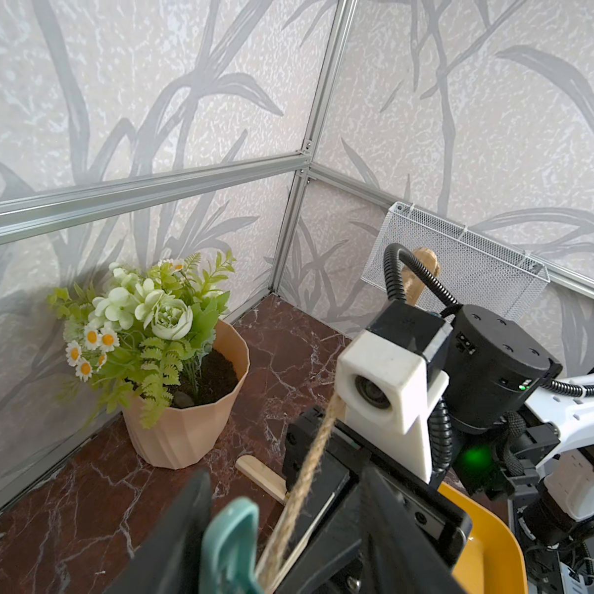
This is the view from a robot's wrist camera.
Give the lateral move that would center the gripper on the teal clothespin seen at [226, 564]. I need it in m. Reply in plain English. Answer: In the left-right direction, the teal clothespin seen at [226, 564] is displaced from the claw by 0.013 metres to the left.
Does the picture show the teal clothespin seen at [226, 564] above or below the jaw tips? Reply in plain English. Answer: The teal clothespin seen at [226, 564] appears below the jaw tips in the picture.
